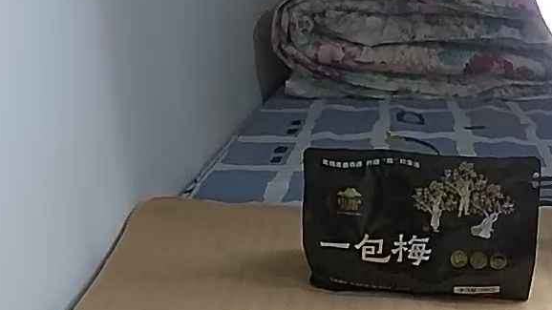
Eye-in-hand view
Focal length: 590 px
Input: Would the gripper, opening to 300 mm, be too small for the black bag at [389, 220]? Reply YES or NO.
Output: NO
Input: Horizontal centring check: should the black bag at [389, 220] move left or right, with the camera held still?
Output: left
